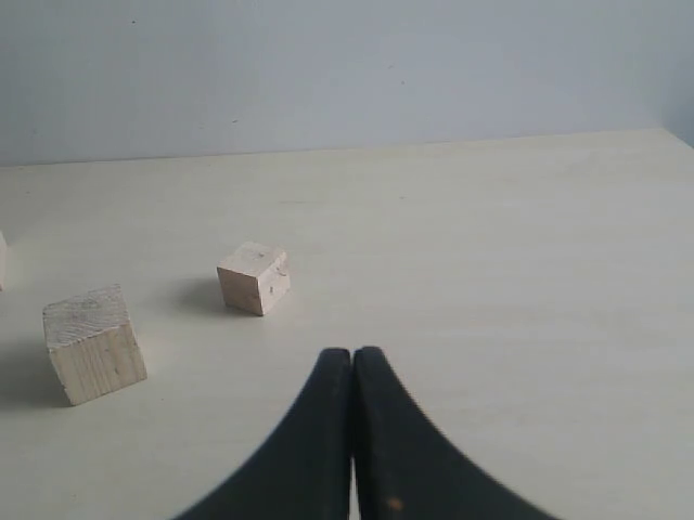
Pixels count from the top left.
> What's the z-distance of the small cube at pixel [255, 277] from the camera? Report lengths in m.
approximately 0.400 meters
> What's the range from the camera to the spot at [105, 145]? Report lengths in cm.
approximately 69.2 centimeters
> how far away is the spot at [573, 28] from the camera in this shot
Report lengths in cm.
approximately 62.6 centimeters
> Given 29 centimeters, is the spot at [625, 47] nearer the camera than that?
no
